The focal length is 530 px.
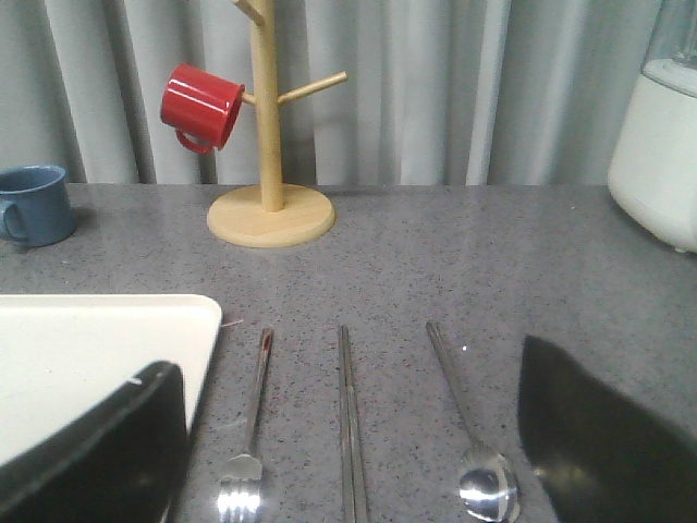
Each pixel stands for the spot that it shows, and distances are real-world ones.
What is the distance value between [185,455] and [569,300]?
460 millimetres

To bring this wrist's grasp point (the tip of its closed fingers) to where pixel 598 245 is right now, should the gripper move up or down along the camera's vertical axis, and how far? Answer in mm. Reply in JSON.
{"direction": "up", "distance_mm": 35}

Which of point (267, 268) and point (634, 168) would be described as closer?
point (267, 268)

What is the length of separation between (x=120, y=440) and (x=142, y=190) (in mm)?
661

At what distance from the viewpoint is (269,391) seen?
39.8cm

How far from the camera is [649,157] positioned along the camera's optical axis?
1.846ft

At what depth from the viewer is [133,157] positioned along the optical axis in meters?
0.73

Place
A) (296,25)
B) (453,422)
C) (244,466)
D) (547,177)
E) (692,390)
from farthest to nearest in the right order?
(547,177)
(296,25)
(692,390)
(453,422)
(244,466)

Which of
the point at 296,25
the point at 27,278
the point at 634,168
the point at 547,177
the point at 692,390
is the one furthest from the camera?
the point at 547,177

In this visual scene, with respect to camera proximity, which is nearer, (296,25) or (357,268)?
(357,268)

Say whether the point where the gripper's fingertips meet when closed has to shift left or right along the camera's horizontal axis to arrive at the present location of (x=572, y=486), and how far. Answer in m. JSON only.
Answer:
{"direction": "right", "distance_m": 0.036}

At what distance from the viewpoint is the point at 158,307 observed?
18.70 inches

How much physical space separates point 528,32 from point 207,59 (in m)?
0.40

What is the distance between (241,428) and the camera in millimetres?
369

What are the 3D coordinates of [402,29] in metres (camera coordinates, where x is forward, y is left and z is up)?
(0.639, -0.068, 0.259)

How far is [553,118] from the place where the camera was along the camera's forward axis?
0.69 m

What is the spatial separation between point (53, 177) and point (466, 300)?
0.46 meters

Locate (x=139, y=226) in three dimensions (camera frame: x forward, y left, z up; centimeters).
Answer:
(61.3, 23.4, 2.6)

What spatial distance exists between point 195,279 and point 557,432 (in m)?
0.46

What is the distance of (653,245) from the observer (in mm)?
591

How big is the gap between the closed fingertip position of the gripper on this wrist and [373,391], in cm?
29.3

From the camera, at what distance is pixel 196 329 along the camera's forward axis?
17.83 inches

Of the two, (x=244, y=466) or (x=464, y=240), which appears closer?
(x=244, y=466)

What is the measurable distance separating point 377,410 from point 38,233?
41.3 centimetres

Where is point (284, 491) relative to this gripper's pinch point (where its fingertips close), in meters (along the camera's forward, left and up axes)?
(0.211, 0.040, -0.116)

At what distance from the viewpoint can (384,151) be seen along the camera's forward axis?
72.8 centimetres

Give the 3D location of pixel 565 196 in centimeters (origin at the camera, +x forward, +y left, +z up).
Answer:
(69.8, -28.5, 6.8)
